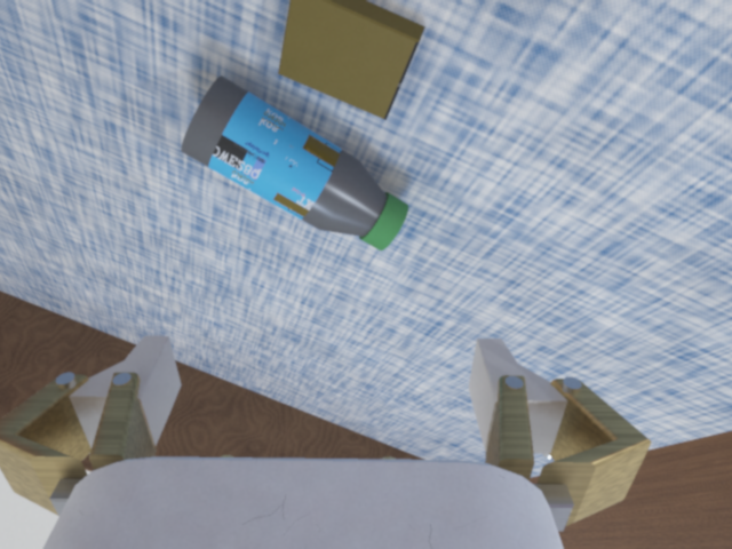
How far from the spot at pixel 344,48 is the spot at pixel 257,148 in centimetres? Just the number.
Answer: 6.2
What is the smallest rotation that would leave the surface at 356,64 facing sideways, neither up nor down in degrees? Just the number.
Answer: 90
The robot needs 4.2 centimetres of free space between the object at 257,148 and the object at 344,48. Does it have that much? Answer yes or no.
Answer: no
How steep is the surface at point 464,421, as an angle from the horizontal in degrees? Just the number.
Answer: 0
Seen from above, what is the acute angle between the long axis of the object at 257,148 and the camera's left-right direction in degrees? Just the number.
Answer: 29
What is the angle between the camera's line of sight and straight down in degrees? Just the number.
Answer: 57
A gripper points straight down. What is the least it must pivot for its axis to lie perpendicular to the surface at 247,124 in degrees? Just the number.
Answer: 69
